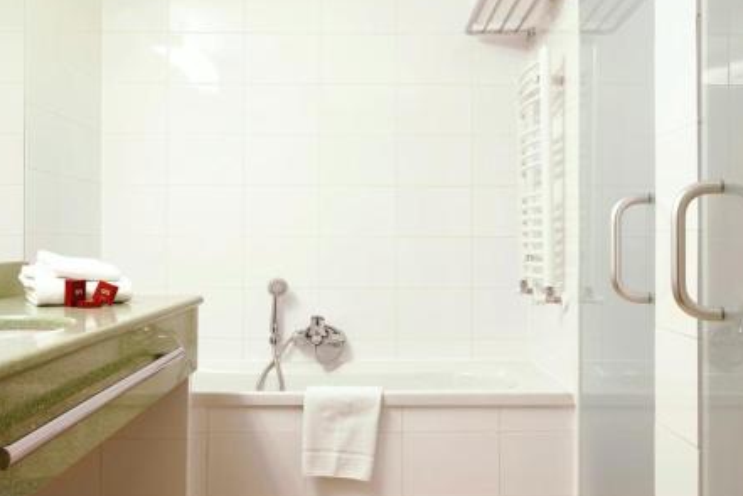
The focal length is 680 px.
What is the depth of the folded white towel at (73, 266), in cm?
172.9
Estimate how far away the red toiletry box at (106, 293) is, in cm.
173.1
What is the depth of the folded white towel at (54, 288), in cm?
167.8
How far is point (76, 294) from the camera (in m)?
1.681
